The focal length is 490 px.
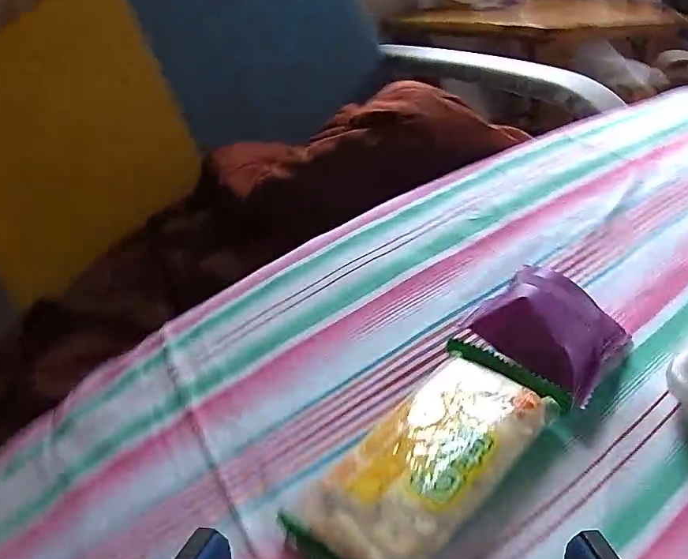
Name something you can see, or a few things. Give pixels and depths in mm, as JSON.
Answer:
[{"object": "brown blanket", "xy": [319, 156], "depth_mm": 436}, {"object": "chair", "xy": [99, 84], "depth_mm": 655}, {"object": "purple packet", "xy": [547, 329], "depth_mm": 184}, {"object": "long snack pack", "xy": [421, 470], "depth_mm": 152}]

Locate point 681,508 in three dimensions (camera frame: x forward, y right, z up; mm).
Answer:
(128, 122, -76)

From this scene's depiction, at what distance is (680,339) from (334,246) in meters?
0.212

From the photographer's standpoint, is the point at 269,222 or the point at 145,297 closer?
the point at 269,222

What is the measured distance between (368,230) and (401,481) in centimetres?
19.7

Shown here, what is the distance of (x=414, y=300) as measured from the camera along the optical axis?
252 millimetres

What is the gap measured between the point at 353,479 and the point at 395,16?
120.1 cm

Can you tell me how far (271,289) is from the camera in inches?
11.65

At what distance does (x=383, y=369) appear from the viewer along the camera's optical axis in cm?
22.0

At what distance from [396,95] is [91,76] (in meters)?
0.532

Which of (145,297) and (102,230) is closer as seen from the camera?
(145,297)

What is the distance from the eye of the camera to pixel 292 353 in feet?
0.802

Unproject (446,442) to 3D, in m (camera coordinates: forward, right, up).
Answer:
(0.160, 0.036, -0.056)

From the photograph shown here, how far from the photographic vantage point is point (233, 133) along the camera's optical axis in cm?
76.1

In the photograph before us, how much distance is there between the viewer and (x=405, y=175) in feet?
1.288

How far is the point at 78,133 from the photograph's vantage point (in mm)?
660

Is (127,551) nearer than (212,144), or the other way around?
(127,551)

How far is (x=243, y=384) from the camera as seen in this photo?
0.776 ft
